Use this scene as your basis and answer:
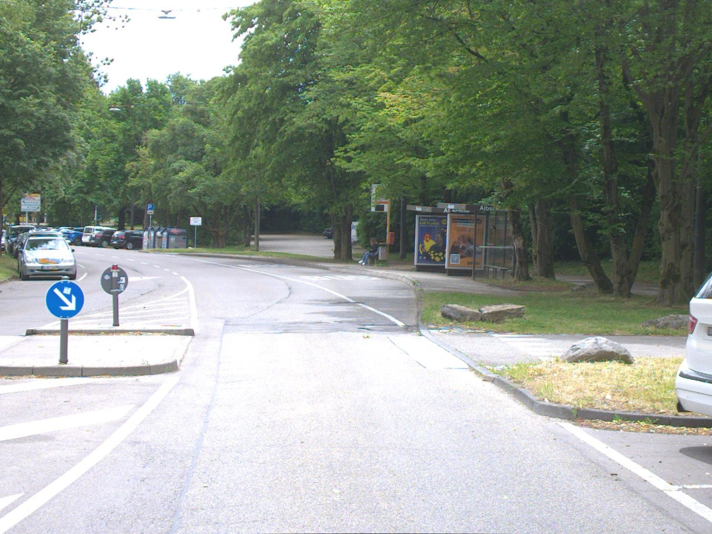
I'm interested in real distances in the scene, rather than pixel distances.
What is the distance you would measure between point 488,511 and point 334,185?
65.2 meters

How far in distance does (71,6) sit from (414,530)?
170ft

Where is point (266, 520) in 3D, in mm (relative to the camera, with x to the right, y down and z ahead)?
(-484, 1359, 8237)

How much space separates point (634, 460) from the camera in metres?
10.7

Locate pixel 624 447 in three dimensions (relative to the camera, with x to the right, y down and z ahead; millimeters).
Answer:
(1998, 1337, 11346)

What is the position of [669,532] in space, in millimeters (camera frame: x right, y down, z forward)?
(1671, 1410, 8130)

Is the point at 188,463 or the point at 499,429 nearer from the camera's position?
the point at 188,463

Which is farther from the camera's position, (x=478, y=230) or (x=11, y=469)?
(x=478, y=230)

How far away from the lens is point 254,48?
242 feet

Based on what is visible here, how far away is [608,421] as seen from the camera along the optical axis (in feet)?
41.0

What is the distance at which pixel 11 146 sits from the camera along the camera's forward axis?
54.3 metres

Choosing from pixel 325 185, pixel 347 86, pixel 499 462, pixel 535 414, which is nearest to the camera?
pixel 499 462

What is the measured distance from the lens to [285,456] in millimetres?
10570

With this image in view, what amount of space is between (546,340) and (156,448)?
11.2 metres

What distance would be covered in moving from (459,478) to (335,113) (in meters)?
59.3

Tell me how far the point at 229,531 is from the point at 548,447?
3.89m

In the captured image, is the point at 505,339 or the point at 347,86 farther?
the point at 347,86

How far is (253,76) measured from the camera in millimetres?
75705

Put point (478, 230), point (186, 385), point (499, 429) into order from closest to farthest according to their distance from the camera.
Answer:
point (499, 429)
point (186, 385)
point (478, 230)

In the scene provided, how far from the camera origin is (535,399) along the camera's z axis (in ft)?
45.6

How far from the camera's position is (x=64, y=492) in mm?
8943

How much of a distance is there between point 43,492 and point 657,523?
357 centimetres

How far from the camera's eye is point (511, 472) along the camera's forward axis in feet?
33.2
